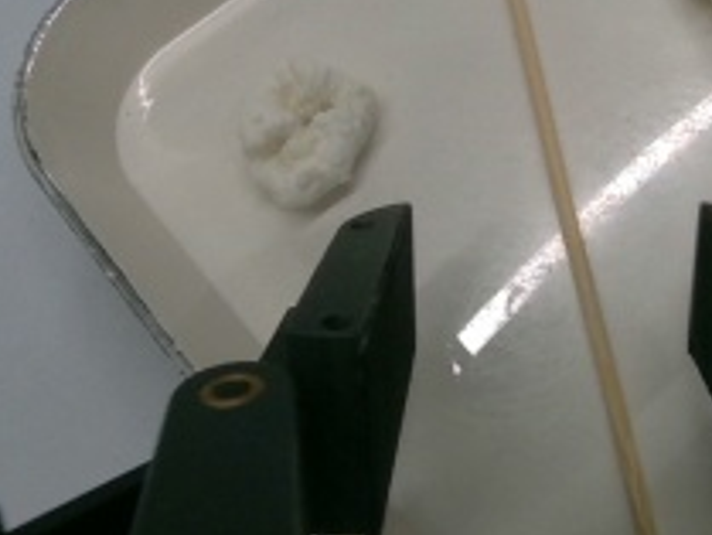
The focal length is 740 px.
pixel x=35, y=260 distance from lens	14 cm.
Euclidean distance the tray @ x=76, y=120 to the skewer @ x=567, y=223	9 cm.
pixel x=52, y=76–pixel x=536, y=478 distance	10 cm.
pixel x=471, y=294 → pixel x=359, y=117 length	4 cm.
